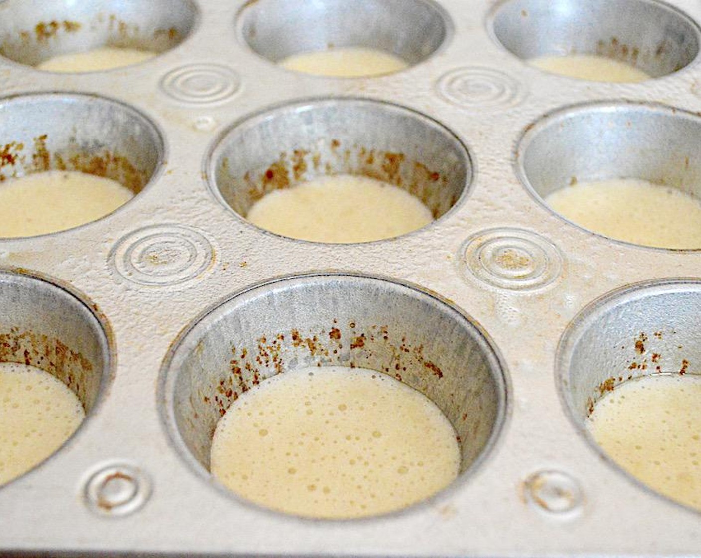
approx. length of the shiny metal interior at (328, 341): 72 mm.
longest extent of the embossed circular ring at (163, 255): 24 mm.
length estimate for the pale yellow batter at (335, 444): 52 mm.
